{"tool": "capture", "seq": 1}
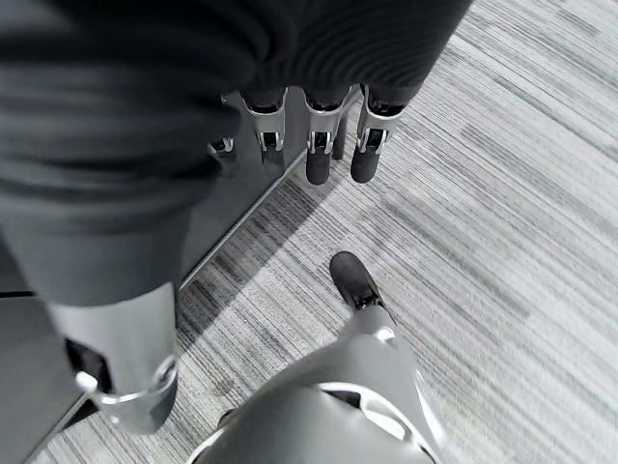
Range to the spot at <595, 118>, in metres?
I'd estimate 0.548 m.
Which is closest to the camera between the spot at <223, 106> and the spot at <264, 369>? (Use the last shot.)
The spot at <223, 106> is nearer.
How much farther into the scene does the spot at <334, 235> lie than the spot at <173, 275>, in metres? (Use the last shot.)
The spot at <334, 235> is farther by 0.514 m.
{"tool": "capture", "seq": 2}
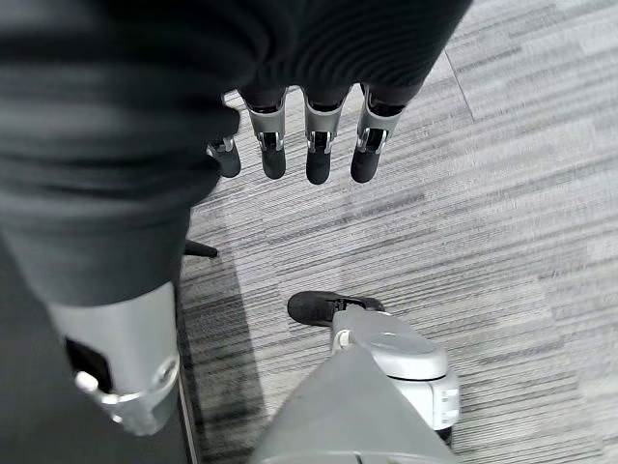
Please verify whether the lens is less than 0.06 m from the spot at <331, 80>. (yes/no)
No.
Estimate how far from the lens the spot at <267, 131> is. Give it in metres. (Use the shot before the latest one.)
0.152 m, roughly.
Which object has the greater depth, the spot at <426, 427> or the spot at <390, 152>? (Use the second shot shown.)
The spot at <390, 152> is more distant.
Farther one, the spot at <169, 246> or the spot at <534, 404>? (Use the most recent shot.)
It's the spot at <534, 404>.
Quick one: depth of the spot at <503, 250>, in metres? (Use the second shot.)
0.524 m from the camera.
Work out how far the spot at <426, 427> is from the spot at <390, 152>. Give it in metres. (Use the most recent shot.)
About 0.522 m.
